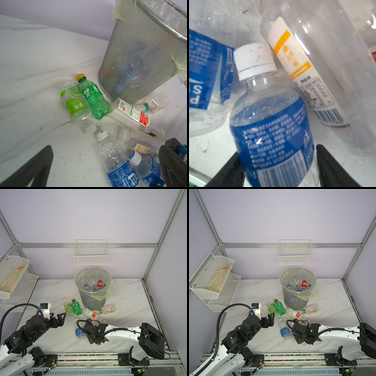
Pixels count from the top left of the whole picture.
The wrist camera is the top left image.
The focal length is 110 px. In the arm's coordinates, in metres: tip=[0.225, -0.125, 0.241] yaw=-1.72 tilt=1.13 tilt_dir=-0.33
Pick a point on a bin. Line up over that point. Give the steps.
Bin: at (138, 64)
Spot straight below the gripper: (73, 167)
Offset right in the picture ~ 0.107 m
Offset up in the picture ~ 0.201 m
Picture right, in the arm's axes = (cos(yaw), sin(yaw)) = (cos(-1.72), sin(-1.72)) = (-0.149, -0.989)
Picture up, in the arm's axes = (-sin(yaw), cos(yaw)) = (0.989, -0.149)
Move = offset right * picture right + offset up * picture up = 0.107 * (-0.149, -0.989) + 0.201 * (0.989, -0.149) = (0.183, -0.136) m
Goal = tip + move = (0.225, -0.125) + (0.183, -0.136) = (0.408, -0.261) m
Distance to move = sqrt(0.183**2 + (-0.136)**2) = 0.228 m
Lined up before moving (within 0.02 m)? 0.228 >= 0.02, so no
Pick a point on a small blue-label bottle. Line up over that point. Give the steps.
Small blue-label bottle: at (147, 168)
Spot straight below the gripper: (73, 167)
Offset right in the picture ~ 0.190 m
Offset up in the picture ~ -0.003 m
Picture right, in the arm's axes = (cos(yaw), sin(yaw)) = (cos(-1.72), sin(-1.72)) = (-0.149, -0.989)
Picture up, in the arm's axes = (-sin(yaw), cos(yaw)) = (0.989, -0.149)
Move = offset right * picture right + offset up * picture up = 0.190 * (-0.149, -0.989) + (-0.003) * (0.989, -0.149) = (-0.031, -0.187) m
Goal = tip + move = (0.225, -0.125) + (-0.031, -0.187) = (0.194, -0.312) m
Distance to move = sqrt((-0.031)**2 + (-0.187)**2) = 0.190 m
Lined up before moving (within 0.02 m)? 0.190 >= 0.02, so no
